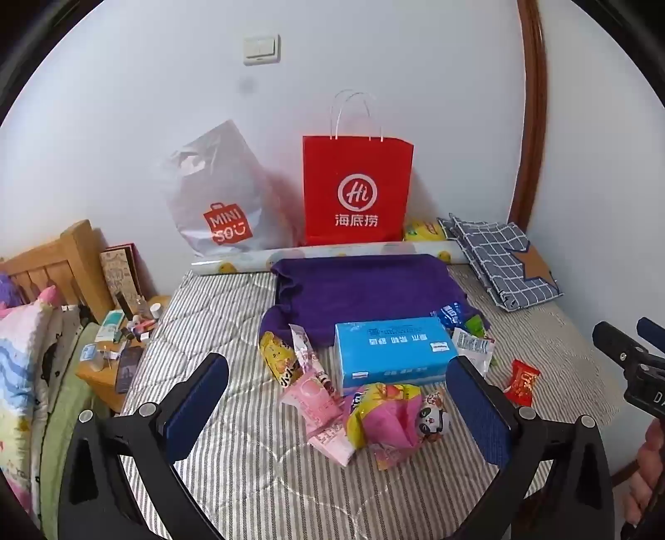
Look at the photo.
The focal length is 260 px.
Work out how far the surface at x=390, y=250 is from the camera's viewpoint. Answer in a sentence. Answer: I'd say 54.7 cm.
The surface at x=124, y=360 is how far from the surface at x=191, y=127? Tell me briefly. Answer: Straight line: 62.9 cm.
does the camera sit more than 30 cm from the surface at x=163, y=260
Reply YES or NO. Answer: YES.
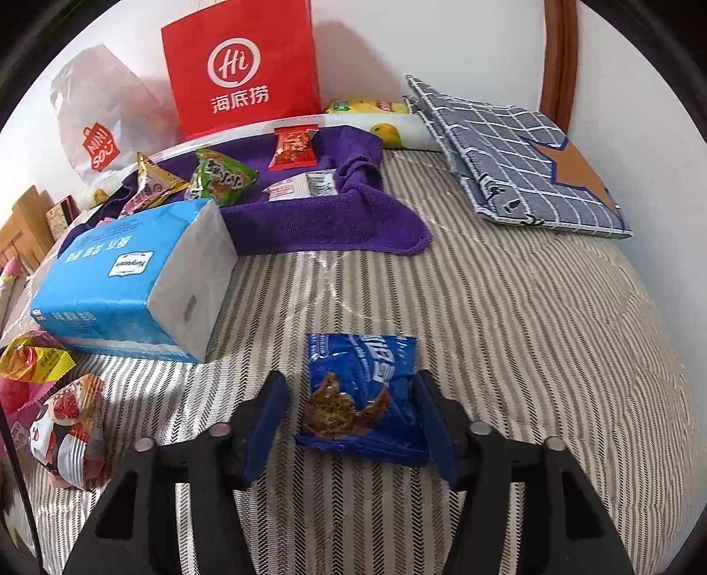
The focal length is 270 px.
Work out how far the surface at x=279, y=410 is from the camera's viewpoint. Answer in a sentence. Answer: I'd say 10.1 cm.
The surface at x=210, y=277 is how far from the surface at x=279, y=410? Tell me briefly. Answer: Straight line: 8.6 cm.
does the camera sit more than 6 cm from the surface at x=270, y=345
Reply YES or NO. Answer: YES.
